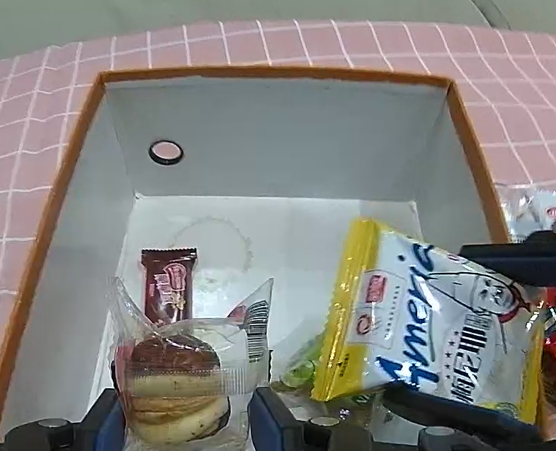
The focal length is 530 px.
Prompt: farther from camera: the spot at 324,391 than the box at 56,203? Answer yes or no.
Response: No

Prompt: I'm wondering how far the spot at 8,345 is from the box at 56,203. (in centimetres)
Response: 7.5 cm

Prompt: Depth estimate for the spot at 361,300, please. (in centimetres)
Response: 17.3 cm

Prompt: Is it the spot at 115,37 or the spot at 8,345 that's farther from the camera?
Response: The spot at 115,37

Prompt: Guess how far the spot at 256,256 is from the lens. (in centimetres)
Response: 34.6 cm

Prompt: How far off is the spot at 361,300 from the spot at 256,256? (in centimetres)
Response: 17.8 cm

Prompt: How far is it from the spot at 324,391 over to the spot at 484,264? (in centimetres)
Response: 7.1 cm

Prompt: So how far away from us is the spot at 430,172 in this picture? (in centimetres)
Response: 33.6 cm

